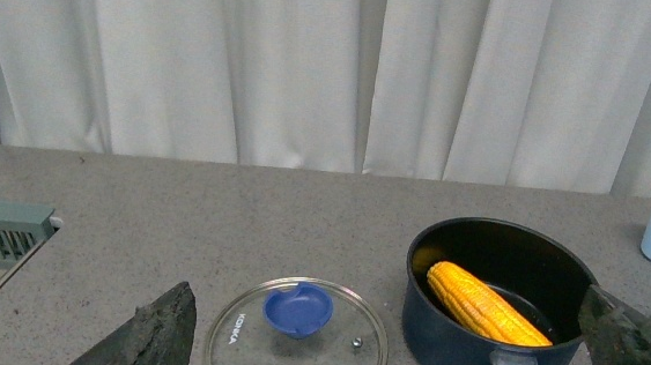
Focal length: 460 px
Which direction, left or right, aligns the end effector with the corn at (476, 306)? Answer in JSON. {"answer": "right"}
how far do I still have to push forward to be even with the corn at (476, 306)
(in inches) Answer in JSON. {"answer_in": 9.2}
